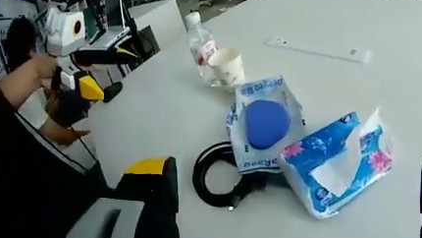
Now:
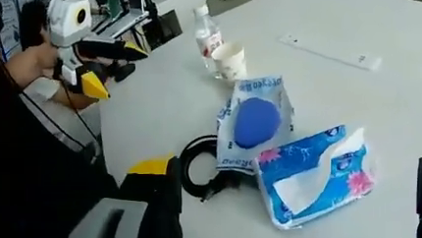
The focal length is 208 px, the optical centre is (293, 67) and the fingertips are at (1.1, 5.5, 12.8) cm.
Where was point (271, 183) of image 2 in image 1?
[307, 173]
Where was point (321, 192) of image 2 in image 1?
[356, 171]
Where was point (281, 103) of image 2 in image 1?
[287, 101]
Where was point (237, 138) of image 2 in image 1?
[252, 140]
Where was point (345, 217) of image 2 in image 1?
[375, 196]
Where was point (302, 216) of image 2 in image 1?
[340, 200]
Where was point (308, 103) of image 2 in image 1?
[312, 99]
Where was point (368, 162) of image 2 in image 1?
[384, 141]
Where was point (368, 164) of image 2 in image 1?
[385, 143]
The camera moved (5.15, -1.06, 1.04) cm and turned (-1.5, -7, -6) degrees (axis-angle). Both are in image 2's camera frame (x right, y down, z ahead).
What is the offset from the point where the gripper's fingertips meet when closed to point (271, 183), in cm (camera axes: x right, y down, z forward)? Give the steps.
Same point in image 1: (307, 173)
Lens distortion: significant, but it mostly cancels in the depth
With the camera's turn undone = (307, 173) rotated by (1.5, 7, 6) degrees = (322, 170)
Disparity in x = 322 − 271 = 51 px
Pixels from centre = 322 − 293 = 29 px
Depth = (focal length × move right − pixels from centre × move ahead) / disparity = (208 × 5.15 − 29 × 1.04) / 51 = (1071.2 − 30.16) / 51 = 1041.04 / 51 = 20.4 cm
Right of the camera ≈ -2.4 cm
Down from the camera ≈ 12.9 cm
Offset = (right, down, depth) − fingertips = (-2.4, 12.9, 20.4) − (1.1, 5.5, 12.8) = (-3.5, 7.4, 7.6) cm
Would the fingertips close on that exact spot? no
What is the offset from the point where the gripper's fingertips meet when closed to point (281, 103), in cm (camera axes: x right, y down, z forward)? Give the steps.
Same point in image 1: (287, 101)
Lens distortion: small
With the camera's turn undone = (287, 101) rotated by (1.5, 7, 6) degrees = (309, 96)
Disparity in x = 309 − 281 = 28 px
Pixels from centre = 309 − 293 = 16 px
Depth = (focal length × move right − pixels from centre × move ahead) / disparity = (208 × 5.15 − 16 × 1.04) / 28 = (1071.2 − 16.64) / 28 = 1054.56 / 28 = 37.7 cm
Right of the camera = (x − centre x) × depth / focal length = (281 − 293) × 37.7 / 208 = -2.2 cm
Down from the camera = (y − centre y) × depth / focal length = (103 − 67) × 37.7 / 208 = 6.5 cm
Offset = (right, down, depth) − fingertips = (-2.2, 6.5, 37.7) − (1.1, 5.5, 12.8) = (-3.3, 1.0, 24.9) cm
Would the fingertips close on that exact spot? no
